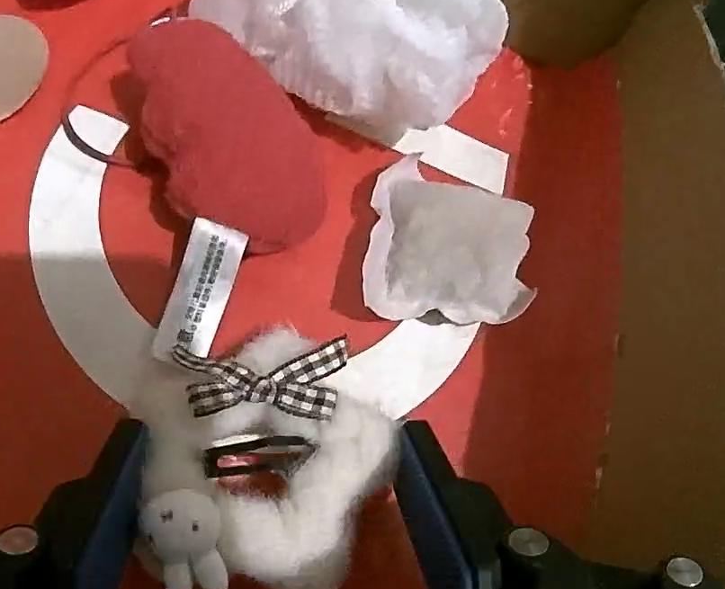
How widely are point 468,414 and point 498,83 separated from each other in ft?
0.44

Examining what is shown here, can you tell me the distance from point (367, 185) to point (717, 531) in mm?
132

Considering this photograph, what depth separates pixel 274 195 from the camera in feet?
0.42

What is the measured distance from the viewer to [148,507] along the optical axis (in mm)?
92

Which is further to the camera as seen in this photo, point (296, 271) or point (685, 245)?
point (296, 271)

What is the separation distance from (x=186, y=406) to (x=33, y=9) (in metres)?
0.16

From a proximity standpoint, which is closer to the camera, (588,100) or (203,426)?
(203,426)

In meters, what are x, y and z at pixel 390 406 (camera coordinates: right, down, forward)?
(0.008, 0.029, 0.140)

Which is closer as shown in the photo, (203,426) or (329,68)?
(203,426)

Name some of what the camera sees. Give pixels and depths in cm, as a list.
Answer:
- checked black-and-white ribbon bow [265,388]: 11.9 cm
- white fluffy scrunchie [292,492]: 10.5 cm
- crumpled translucent white pouch [445,249]: 15.0 cm

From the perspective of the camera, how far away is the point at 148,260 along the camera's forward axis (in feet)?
0.45

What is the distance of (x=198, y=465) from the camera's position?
0.344ft

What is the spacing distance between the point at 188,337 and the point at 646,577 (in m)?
0.11

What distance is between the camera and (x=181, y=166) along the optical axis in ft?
0.41

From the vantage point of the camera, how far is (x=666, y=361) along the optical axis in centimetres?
11.3

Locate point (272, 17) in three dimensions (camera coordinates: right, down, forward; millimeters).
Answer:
(-23, -78, 140)

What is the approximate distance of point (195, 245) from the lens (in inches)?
4.96

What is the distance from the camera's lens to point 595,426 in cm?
12.7
